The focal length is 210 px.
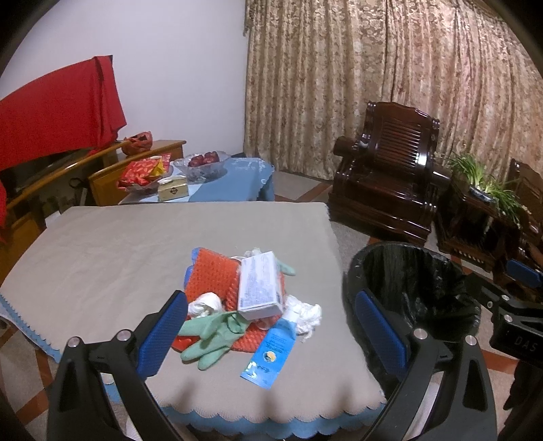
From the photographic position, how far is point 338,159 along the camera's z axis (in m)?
2.117

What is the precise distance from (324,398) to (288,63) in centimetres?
265.1

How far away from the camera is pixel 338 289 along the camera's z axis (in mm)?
397

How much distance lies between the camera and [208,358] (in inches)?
10.15

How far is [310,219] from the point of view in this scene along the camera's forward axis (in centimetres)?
62.3

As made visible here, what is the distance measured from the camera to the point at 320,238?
539 mm

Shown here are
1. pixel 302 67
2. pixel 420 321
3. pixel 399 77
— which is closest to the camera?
pixel 420 321

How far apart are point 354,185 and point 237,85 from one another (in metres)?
1.981

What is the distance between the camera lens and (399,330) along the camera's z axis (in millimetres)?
68

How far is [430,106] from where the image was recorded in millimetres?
1221

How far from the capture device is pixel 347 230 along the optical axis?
145.6 centimetres

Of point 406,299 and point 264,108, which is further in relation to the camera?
point 264,108

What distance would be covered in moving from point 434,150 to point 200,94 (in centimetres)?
232.9

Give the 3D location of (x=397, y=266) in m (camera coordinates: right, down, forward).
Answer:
(0.327, 0.092, 0.462)

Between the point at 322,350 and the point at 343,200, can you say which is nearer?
the point at 322,350

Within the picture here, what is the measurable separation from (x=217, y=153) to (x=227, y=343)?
2.902 feet

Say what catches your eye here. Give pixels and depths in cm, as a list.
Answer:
- grey-clothed table (102, 257): 44.4 cm

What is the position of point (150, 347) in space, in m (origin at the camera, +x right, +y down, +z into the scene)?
(-0.050, 0.048, 0.065)
